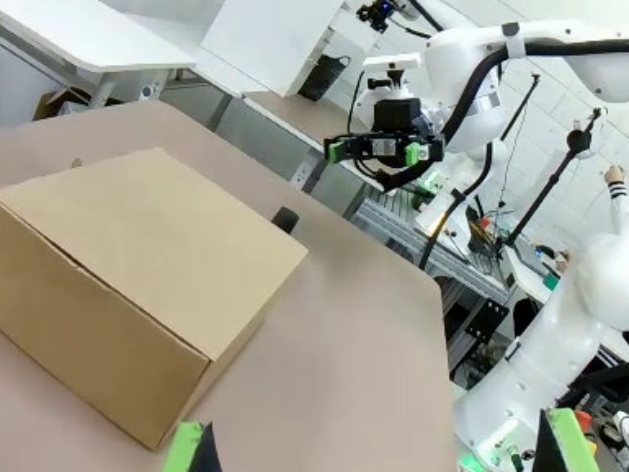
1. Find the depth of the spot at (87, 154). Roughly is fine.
About 65cm.
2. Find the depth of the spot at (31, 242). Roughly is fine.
About 33cm.
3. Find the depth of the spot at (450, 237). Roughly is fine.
About 195cm.
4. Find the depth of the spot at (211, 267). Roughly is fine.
About 42cm.
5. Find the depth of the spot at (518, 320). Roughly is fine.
About 217cm.
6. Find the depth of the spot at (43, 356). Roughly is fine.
About 35cm.
